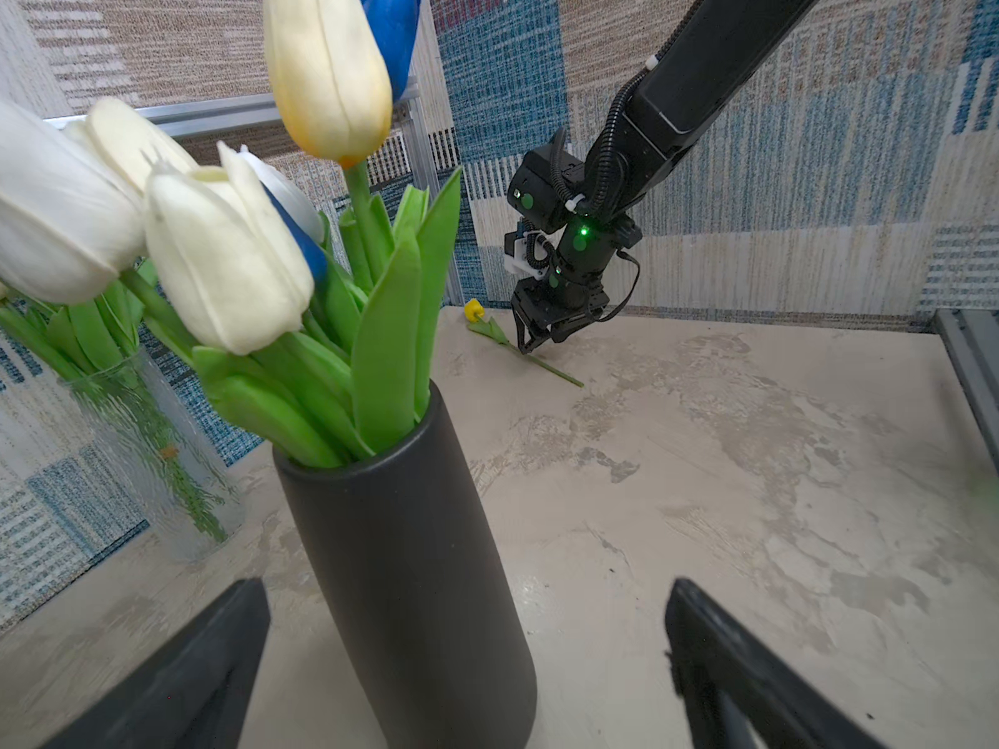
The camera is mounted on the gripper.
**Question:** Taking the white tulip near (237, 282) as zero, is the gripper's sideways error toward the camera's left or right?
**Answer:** right

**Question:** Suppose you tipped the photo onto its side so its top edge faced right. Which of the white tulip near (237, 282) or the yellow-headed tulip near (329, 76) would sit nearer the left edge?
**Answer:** the white tulip

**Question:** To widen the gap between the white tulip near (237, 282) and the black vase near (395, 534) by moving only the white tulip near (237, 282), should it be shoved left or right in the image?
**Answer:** left

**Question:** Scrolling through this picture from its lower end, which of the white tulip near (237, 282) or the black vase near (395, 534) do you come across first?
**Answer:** the black vase

